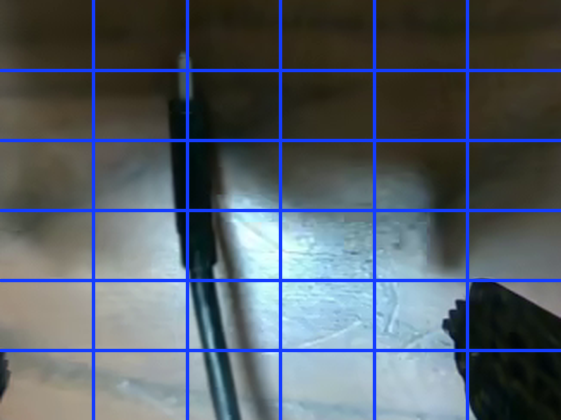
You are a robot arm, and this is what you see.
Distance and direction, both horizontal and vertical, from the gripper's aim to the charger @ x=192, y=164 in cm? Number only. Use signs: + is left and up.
(0.2, 2.7)
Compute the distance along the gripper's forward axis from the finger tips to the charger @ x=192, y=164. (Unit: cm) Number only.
1.7
